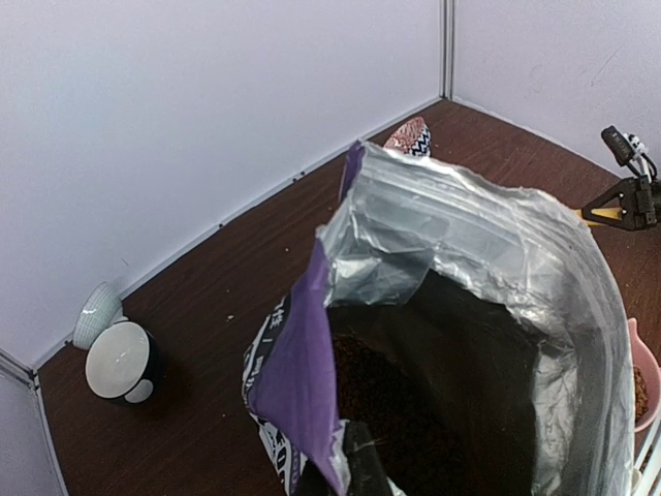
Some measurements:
- Pixel column 541, row 287 is how far from the camera? Use centimetres. Tell me briefly.
- Approximately 14.2 cm.
- Quick check: how far is pixel column 307, row 63 from pixel column 235, row 28? Use centimetres. Answer in a sentence.
- My estimate is 15.9 cm.
- I want to know how far pixel column 541, row 287 is from pixel column 126, row 350. Use centimetres. Tell me briefly.
- About 48.5 cm.
- Please report the distance between the lens and pixel column 262, row 120. Use centimetres. Answer in a sentence.
- It's about 57.4 cm away.
- is the camera less than 70 cm away from pixel column 126, row 350
Write 1 for yes and 0 for no.
- 1
